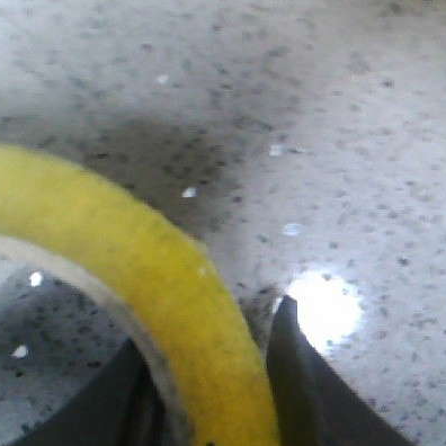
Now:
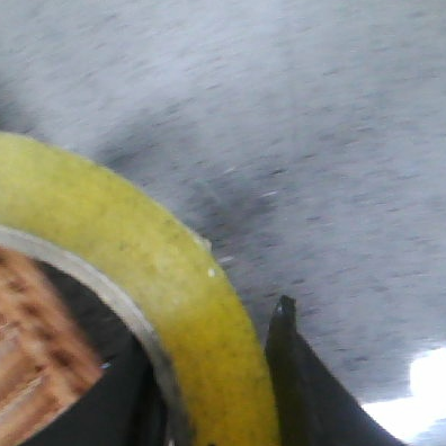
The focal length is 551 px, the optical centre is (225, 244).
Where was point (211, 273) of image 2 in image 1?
moved
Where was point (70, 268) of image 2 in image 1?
moved
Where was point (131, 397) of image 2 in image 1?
on the gripper
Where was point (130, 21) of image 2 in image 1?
out of view
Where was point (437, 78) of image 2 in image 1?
out of view
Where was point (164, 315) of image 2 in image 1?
moved
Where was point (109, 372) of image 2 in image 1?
on the gripper
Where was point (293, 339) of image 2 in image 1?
on the gripper
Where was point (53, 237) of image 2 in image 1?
moved
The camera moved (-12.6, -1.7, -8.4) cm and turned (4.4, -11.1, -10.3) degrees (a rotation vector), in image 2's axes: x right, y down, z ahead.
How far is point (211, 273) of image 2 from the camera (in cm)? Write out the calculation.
In image 1: it moved, so can't triangulate
Estimated depth ≈ 9.6 cm
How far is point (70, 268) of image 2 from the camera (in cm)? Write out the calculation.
In image 1: it moved, so can't triangulate
Estimated depth ≈ 9.2 cm
